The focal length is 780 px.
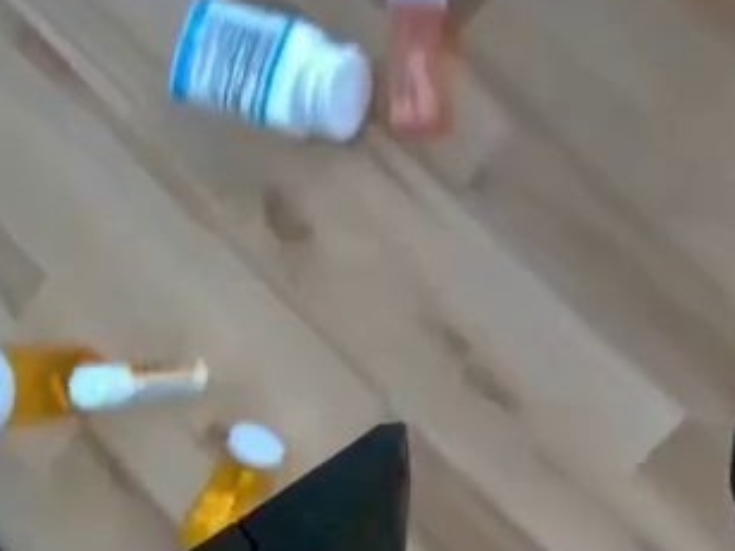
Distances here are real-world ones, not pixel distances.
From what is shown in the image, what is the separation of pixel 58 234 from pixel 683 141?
33.2 cm

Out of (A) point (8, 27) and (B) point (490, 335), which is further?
(A) point (8, 27)

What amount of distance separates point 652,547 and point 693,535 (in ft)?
0.060

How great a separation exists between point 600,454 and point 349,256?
5.95 inches

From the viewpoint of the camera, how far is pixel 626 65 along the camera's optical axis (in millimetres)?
332

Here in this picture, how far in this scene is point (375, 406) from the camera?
37.2cm

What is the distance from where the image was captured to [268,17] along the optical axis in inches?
14.39

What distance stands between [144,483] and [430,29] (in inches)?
10.68

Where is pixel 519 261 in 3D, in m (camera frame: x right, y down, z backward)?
(0.069, -0.007, -0.347)

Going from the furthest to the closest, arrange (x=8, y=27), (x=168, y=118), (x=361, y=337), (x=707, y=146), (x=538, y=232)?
1. (x=8, y=27)
2. (x=168, y=118)
3. (x=361, y=337)
4. (x=538, y=232)
5. (x=707, y=146)

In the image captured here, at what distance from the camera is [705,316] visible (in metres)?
0.310

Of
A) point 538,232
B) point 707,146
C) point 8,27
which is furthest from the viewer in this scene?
point 8,27

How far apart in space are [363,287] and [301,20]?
13.7cm

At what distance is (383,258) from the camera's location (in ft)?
1.231

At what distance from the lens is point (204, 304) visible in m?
0.416

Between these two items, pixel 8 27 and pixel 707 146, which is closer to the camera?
pixel 707 146

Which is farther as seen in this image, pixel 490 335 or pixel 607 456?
pixel 490 335

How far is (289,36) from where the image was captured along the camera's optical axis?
35.9 cm

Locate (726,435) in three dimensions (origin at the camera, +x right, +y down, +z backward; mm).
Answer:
(151, 67, -303)

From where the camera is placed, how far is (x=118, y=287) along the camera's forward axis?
438mm

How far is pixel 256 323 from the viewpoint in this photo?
0.402 m

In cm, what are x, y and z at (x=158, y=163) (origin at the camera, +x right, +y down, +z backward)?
(-10.5, -5.8, -43.2)

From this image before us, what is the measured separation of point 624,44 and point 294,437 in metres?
0.241
